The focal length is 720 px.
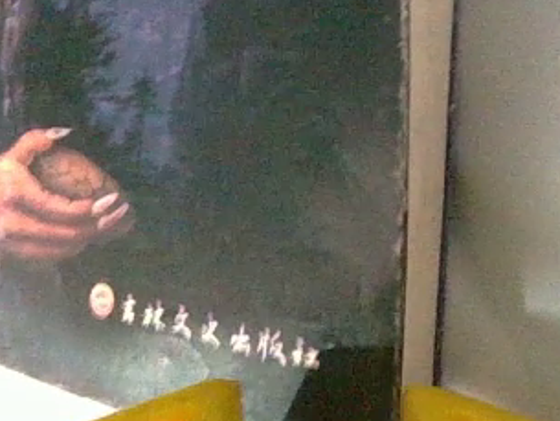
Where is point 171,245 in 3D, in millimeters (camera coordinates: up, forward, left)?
(-5, 110, 16)

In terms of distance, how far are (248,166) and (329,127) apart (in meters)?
0.014

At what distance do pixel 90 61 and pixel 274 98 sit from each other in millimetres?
36

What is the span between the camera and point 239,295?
0.339ft

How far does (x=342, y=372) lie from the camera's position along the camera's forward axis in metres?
0.096

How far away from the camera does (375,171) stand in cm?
9.1

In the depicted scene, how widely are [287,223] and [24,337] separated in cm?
6.1

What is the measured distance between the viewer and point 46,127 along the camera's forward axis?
12.4cm

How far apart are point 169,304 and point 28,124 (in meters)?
0.043

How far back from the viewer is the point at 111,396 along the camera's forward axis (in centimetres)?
12.2

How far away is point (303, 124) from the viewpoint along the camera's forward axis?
95mm

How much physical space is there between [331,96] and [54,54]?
54mm

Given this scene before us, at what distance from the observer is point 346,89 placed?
0.091m

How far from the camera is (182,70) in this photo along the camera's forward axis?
0.348 ft

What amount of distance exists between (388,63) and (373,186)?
16 mm

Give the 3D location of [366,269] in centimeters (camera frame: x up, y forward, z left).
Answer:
(-0.7, 9.2, -1.1)

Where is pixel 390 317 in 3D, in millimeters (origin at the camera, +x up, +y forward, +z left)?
(-13, 91, -14)

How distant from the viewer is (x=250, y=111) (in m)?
0.100
